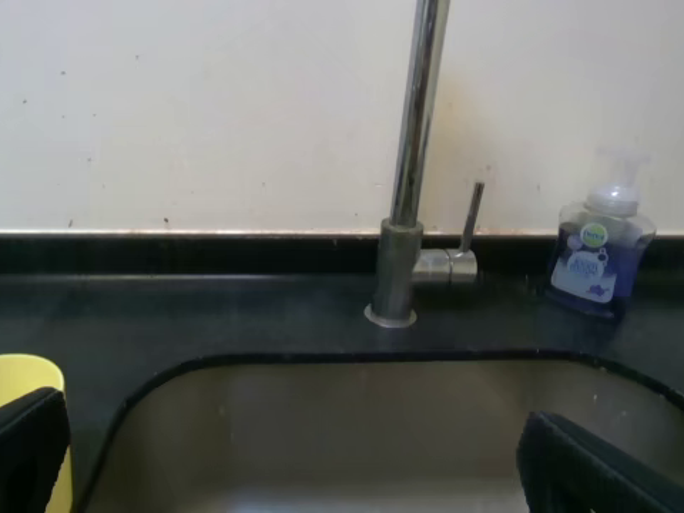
Direction to move the gripper sideways, toward the faucet: right.
Moving the faucet over to the soap bottle requires a horizontal shift in the frame to the right.
